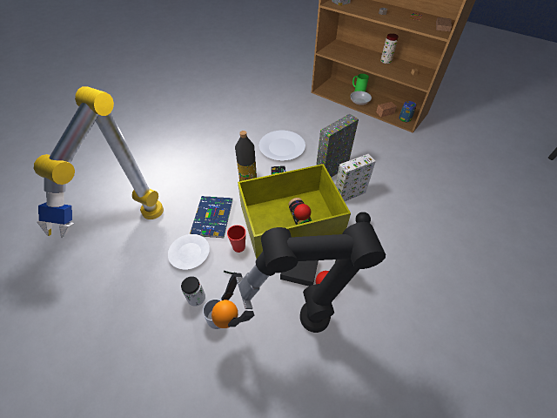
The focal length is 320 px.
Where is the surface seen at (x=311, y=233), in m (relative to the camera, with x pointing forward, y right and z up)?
(1.319, 0.134, -0.102)

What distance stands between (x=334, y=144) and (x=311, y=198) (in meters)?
0.27

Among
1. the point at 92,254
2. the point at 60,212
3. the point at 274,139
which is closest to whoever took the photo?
the point at 60,212

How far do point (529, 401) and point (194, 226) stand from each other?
135.7 cm

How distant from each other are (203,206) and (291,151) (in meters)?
0.59

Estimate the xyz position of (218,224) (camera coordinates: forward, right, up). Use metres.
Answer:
(1.447, -0.269, -0.069)

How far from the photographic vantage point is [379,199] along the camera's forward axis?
155.6cm

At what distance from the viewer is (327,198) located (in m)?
1.49

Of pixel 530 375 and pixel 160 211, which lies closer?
pixel 530 375

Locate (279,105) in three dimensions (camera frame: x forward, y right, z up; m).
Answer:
(2.053, 0.008, 0.659)

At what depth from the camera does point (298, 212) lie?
52.60 inches

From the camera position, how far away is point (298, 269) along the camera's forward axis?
4.173 feet

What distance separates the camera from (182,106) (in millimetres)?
2048

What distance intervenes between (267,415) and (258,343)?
22.0cm

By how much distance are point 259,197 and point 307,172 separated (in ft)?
0.82

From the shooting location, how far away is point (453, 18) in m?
1.61

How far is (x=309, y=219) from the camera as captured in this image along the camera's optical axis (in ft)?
4.58

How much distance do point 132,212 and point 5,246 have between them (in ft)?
1.75

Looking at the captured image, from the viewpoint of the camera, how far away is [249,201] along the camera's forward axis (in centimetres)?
150.7

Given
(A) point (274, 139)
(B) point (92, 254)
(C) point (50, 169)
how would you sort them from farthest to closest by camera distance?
(A) point (274, 139), (B) point (92, 254), (C) point (50, 169)

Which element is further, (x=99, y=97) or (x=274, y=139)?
(x=274, y=139)

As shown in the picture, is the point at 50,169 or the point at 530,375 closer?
the point at 50,169

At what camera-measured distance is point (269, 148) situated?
1.79 meters
